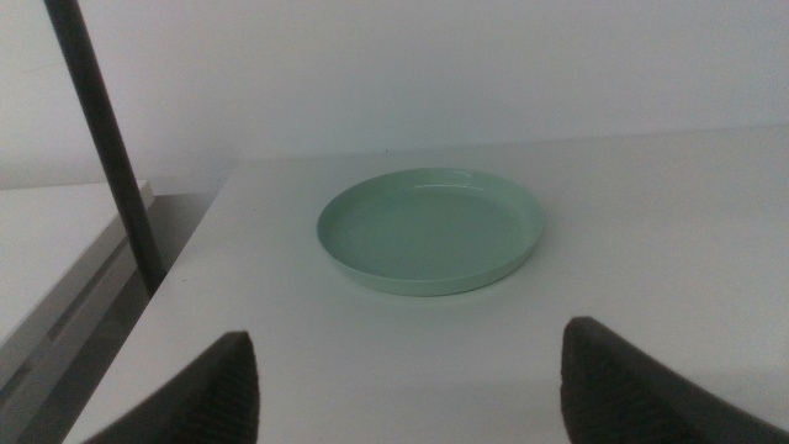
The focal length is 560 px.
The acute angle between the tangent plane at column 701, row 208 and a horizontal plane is 0 deg.
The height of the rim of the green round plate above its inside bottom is 1.7 centimeters.
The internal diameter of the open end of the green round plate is 18.2 centimeters.
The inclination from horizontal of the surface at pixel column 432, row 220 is 0 deg.
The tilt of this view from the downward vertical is 61 deg.
